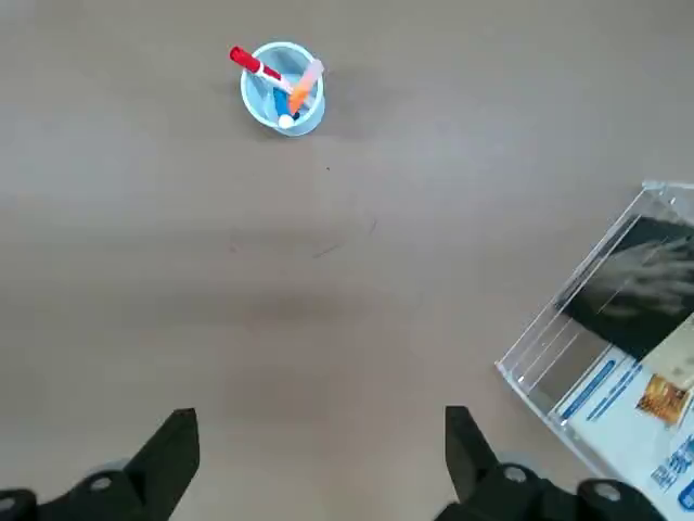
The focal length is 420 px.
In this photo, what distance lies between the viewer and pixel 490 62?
0.537 m

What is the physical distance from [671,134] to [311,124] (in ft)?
1.534

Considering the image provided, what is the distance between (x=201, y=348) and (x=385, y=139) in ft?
1.308

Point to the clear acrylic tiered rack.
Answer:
(521,375)

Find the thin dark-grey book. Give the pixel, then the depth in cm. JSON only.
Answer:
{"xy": [633, 286], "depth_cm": 49.7}

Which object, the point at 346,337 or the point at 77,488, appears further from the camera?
the point at 346,337

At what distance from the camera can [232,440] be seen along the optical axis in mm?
639

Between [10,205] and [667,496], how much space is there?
85.4 centimetres

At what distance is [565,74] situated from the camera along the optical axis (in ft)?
1.756

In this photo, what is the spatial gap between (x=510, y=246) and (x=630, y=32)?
30.4 cm

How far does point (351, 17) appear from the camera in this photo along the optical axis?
53.5cm

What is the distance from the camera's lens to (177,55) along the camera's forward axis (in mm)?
552

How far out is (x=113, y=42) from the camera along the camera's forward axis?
0.552 meters

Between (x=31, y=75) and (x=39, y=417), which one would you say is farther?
(x=39, y=417)

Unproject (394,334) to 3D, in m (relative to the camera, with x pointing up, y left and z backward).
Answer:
(-0.104, -0.065, -0.602)

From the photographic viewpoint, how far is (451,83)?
543 mm

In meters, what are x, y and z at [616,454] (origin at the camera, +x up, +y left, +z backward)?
(-0.201, -0.281, -0.437)

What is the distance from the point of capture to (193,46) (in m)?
0.549

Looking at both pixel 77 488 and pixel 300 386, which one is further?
pixel 300 386
